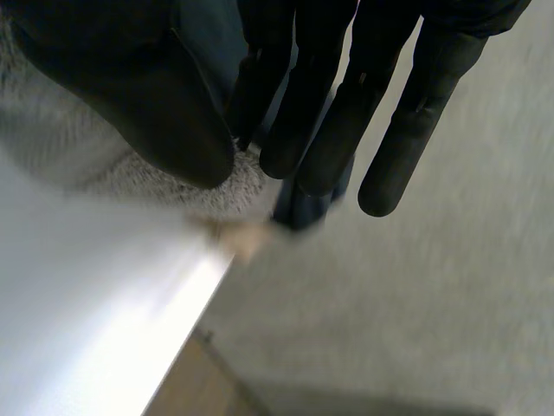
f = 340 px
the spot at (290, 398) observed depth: 47.4 in
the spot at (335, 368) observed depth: 41.5 in
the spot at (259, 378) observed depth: 47.0 in
